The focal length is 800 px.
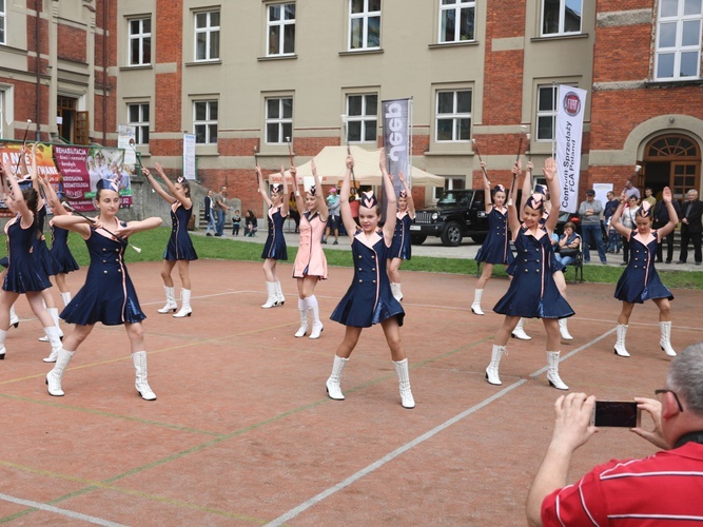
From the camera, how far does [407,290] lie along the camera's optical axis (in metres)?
17.0

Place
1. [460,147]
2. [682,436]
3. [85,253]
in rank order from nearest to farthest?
[682,436], [85,253], [460,147]

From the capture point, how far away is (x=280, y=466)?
5.59 m

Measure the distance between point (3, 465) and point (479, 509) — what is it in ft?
10.4

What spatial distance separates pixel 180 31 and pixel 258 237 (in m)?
12.7

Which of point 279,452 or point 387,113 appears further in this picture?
point 387,113

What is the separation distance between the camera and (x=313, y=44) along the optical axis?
1387 inches

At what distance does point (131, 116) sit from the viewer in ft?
132

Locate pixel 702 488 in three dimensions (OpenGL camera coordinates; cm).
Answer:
(94, -60, -217)

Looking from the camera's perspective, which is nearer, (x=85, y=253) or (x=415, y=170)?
(x=85, y=253)

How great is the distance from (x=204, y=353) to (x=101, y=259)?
254 centimetres

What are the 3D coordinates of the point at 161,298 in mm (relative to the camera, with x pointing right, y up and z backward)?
(-3468, -646, -14636)

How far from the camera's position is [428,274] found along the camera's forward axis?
20544 mm

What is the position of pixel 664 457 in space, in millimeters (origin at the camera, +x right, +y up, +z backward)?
(856, -532, -2217)

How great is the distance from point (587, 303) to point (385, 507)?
1164 centimetres

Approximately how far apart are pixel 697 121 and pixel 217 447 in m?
24.7

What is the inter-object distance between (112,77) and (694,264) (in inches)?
1127

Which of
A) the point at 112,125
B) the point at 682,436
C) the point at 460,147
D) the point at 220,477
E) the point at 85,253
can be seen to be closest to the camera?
the point at 682,436

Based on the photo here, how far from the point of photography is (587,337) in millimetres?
11728

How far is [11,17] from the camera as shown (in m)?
33.0

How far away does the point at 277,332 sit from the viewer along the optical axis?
11.4 m

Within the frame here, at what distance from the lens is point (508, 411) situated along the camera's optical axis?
24.2 feet
